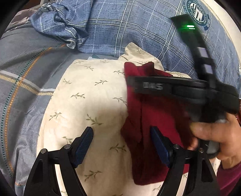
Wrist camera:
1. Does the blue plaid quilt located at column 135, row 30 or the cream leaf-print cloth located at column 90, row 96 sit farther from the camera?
the blue plaid quilt
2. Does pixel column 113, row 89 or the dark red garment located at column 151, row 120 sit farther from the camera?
pixel column 113, row 89
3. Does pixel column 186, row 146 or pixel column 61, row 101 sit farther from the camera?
pixel column 61, row 101
